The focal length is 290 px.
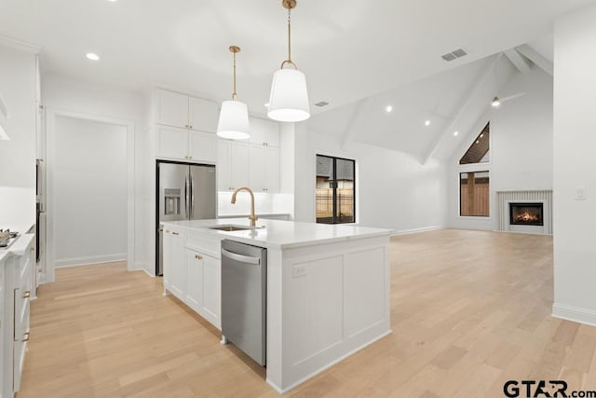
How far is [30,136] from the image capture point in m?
3.29

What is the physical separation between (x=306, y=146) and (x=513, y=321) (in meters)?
4.92

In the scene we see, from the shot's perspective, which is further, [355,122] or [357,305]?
[355,122]

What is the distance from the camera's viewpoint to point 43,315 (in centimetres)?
284

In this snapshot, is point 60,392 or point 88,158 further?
point 88,158

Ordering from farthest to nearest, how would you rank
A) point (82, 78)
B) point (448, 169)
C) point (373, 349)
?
point (448, 169) > point (82, 78) > point (373, 349)

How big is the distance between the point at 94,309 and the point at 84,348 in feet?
2.98

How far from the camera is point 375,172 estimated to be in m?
8.36

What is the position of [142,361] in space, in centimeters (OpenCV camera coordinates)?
(-109, 114, 205)

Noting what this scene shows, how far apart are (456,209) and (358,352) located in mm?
10428

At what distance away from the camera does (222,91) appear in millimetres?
4645

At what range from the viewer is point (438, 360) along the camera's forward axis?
6.61ft

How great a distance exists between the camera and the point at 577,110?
2.62 m

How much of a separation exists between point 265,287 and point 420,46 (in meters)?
3.13

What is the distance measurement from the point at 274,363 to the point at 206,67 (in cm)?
356

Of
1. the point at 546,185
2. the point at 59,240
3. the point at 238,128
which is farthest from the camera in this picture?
the point at 546,185

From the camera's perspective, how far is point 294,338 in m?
1.75

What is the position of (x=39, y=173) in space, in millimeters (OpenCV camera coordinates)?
(-3394, -330, 3830)

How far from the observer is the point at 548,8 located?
2.60 metres

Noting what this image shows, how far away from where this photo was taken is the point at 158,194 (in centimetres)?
436

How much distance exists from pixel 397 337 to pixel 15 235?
2.89m

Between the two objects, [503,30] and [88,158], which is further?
[88,158]

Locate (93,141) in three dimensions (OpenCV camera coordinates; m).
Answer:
(-3.77, -1.07, 5.38)
